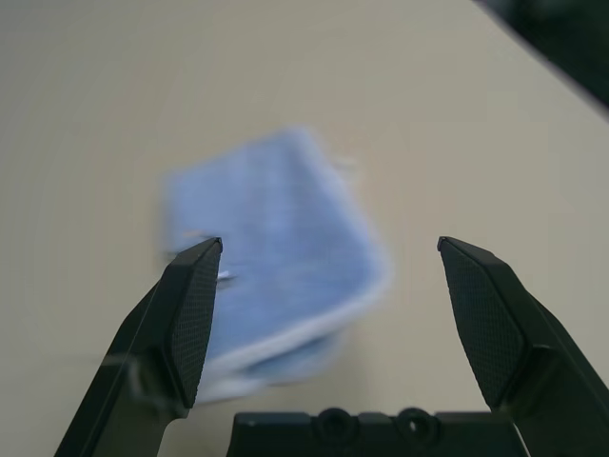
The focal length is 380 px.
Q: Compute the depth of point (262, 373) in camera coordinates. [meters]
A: About 0.220 meters from the camera.
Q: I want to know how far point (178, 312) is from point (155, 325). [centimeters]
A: About 0.6 centimeters.
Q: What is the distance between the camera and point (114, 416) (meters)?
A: About 0.067 meters.
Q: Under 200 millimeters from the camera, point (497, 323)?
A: yes
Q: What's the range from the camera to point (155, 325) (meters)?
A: Around 0.083 meters.
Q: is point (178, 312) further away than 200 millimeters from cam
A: no
